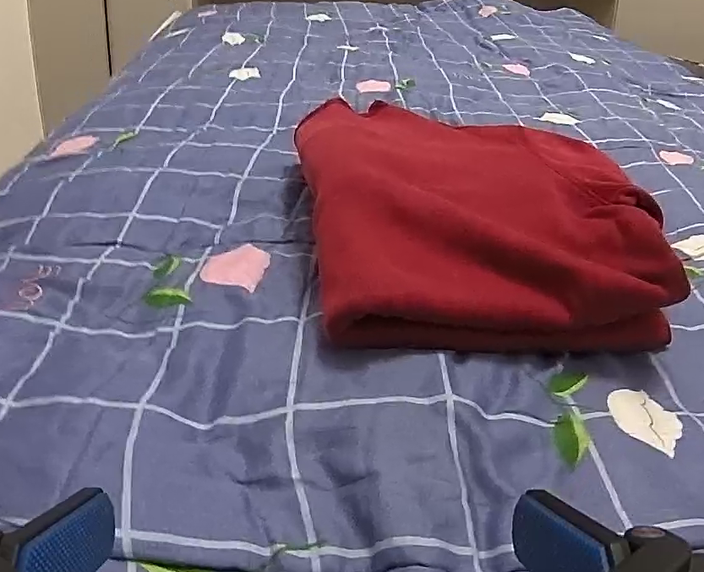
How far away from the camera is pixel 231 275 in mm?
356

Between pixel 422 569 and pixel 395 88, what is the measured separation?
62.8 centimetres

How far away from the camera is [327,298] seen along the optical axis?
0.290 meters

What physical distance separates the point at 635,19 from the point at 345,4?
3.705 feet

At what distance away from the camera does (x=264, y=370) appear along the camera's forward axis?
0.286m

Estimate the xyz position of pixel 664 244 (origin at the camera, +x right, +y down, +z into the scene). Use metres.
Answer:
(0.175, -0.026, 0.319)

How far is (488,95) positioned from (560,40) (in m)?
0.499

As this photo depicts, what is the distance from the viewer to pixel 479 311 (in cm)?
29.4

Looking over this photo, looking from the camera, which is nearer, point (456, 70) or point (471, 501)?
point (471, 501)

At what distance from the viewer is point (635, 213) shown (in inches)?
12.99

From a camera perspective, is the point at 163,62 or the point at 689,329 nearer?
the point at 689,329

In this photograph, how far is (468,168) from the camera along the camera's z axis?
1.278ft

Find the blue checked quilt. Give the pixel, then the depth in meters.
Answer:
(140, 367), 0.287 meters

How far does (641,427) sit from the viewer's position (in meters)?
0.271

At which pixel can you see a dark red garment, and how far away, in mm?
[478,236], 317 mm

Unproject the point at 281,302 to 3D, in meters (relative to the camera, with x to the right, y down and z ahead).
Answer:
(-0.037, 0.009, 0.332)

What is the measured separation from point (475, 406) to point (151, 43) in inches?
39.83

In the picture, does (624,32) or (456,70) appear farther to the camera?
(624,32)

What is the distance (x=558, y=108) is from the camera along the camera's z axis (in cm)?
73.4
